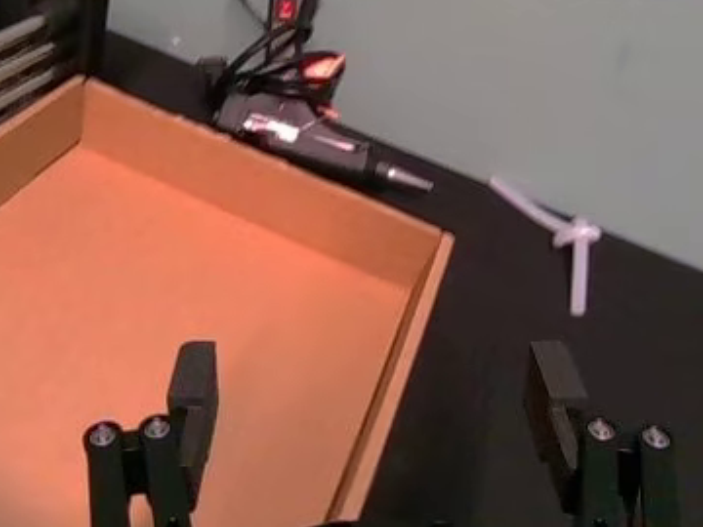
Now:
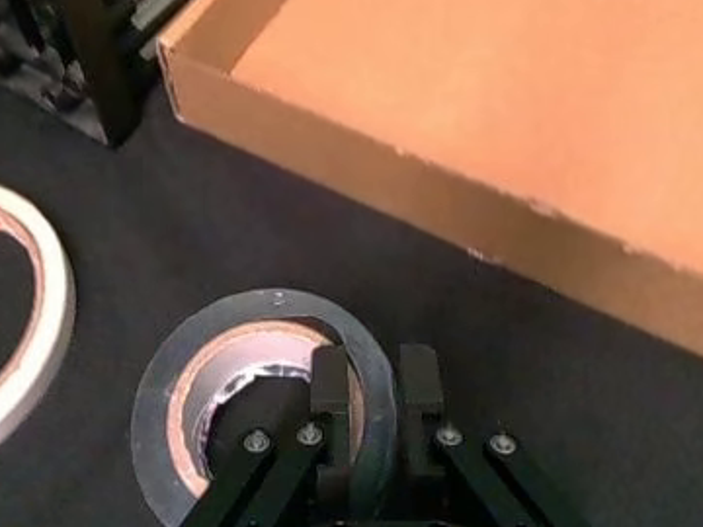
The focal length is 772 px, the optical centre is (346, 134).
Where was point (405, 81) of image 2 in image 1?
out of view
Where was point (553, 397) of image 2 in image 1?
out of view
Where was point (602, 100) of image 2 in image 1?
hidden
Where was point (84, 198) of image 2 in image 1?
out of view
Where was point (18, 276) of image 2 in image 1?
out of view
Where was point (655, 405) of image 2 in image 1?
out of view
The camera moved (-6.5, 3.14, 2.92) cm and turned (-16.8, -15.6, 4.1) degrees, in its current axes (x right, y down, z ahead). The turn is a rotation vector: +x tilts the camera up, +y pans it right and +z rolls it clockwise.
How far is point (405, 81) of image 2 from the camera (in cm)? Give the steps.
Match in image 1: out of view, so can't triangulate
Depth: about 28.8 cm
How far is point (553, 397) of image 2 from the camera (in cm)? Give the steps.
Match in image 1: out of view, so can't triangulate
Depth: about 21.6 cm
